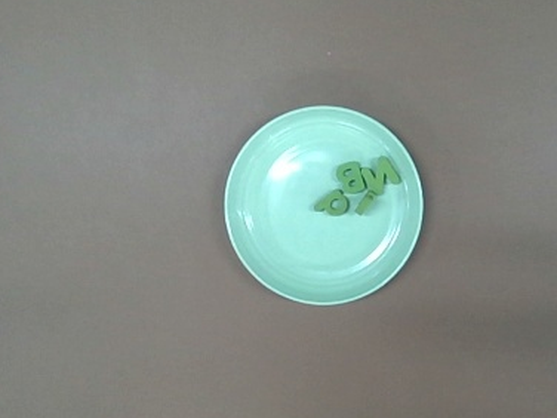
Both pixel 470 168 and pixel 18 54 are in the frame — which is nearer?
pixel 470 168

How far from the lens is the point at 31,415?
655 millimetres

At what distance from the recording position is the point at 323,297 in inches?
23.14

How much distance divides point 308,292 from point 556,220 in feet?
0.878

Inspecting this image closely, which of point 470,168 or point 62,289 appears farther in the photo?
point 62,289

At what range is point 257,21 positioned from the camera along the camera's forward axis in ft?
1.966

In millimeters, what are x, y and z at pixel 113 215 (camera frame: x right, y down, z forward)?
(-175, 8, 629)

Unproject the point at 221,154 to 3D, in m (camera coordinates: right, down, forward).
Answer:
(-0.058, -0.056, 0.612)

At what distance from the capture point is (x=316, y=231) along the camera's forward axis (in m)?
0.599

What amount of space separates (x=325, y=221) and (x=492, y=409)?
0.899ft

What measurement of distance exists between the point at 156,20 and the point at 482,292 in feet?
1.445

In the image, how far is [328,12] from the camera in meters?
0.590

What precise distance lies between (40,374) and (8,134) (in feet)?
0.868

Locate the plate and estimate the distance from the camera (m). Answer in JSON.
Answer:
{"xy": [276, 257], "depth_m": 0.603}

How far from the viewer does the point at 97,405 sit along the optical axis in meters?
0.645

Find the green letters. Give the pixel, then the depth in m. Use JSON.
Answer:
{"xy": [360, 186], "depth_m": 0.584}

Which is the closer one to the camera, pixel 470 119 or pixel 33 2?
pixel 470 119

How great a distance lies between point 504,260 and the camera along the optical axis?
582 millimetres

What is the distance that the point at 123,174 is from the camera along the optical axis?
2.051 feet
